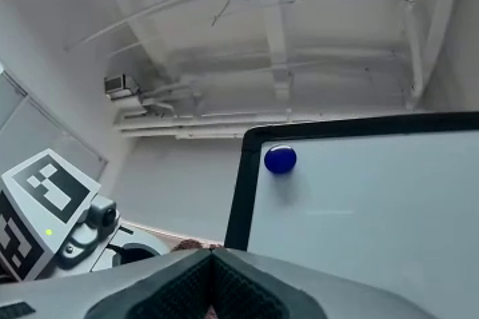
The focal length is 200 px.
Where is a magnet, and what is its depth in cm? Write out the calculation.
Pixel: (279, 162)
Edge pixels: (263, 160), (296, 160)
Apparent size = 296 - 263 = 33 px
True size ≈ 3.1 cm
Depth = focal length * true size / apparent size = 200 * 3.1 / 33 = 18.8 cm
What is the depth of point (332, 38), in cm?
166.5
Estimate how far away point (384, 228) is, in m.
0.12
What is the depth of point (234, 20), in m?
1.83
